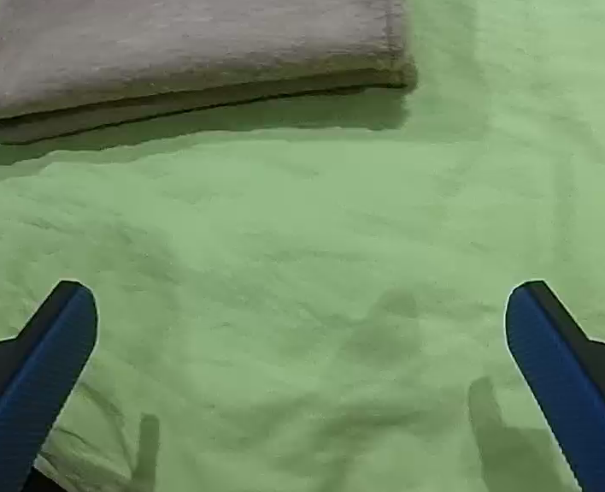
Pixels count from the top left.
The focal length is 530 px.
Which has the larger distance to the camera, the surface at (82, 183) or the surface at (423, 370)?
surface at (82, 183)
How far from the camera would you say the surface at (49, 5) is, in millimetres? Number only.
213
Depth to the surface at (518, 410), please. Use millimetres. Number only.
140
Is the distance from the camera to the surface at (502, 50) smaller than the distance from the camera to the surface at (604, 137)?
no
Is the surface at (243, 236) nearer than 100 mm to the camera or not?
no
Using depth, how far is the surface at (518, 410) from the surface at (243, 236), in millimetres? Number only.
107
